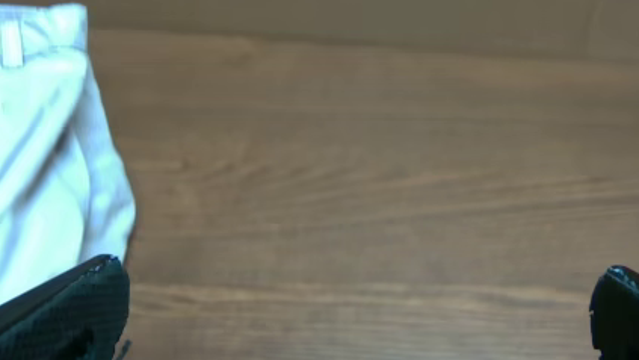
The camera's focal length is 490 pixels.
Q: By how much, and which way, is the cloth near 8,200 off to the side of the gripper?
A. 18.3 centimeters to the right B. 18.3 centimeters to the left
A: B.
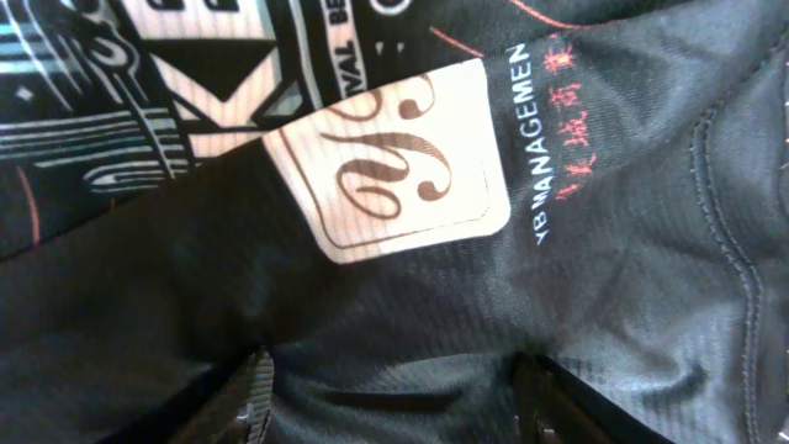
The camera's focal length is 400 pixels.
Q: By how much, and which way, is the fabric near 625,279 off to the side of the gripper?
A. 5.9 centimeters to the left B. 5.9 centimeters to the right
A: B.
